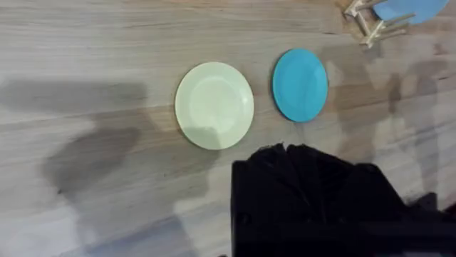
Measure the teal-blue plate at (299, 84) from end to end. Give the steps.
Real size: about 11.5 cm
Opposite edges: (299, 48), (299, 122)
Apparent size = 122 - 48 = 74 px
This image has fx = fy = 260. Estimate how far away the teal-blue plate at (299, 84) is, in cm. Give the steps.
Depth = focal length * real size / apparent size = 260 * 11.5 / 74 = 40.4 cm
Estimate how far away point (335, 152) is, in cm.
46.8
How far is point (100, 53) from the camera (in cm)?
28.2
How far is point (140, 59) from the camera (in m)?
0.302
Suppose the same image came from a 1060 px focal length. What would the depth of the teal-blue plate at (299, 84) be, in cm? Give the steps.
Depth = focal length * real size / apparent size = 1060 * 11.5 / 74 = 164.7 cm
